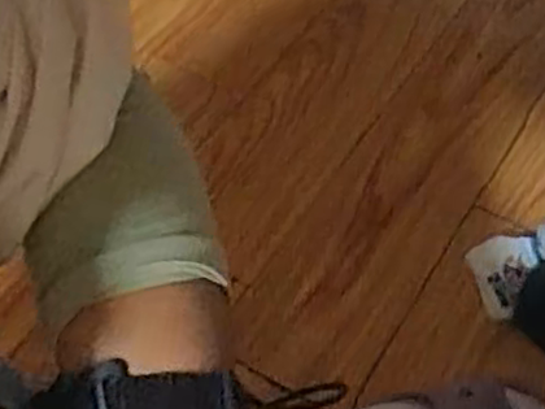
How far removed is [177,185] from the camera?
34.6cm

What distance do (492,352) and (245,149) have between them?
33.9cm

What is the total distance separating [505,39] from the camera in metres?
1.04

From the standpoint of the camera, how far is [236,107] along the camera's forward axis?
0.97m

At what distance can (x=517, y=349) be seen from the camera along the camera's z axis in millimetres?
801

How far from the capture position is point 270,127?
95.4 cm

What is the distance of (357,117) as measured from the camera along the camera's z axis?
3.150 ft

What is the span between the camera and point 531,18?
41.17 inches

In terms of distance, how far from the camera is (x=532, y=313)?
775mm

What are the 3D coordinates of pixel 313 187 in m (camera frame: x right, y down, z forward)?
(0.048, -0.020, 0.909)

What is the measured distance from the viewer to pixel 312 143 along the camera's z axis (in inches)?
37.06

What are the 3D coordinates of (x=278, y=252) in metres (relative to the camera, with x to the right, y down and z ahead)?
(0.011, 0.046, 0.862)

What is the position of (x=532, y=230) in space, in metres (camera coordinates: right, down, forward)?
(0.265, 0.026, 0.833)

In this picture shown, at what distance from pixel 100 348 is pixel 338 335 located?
0.53 meters
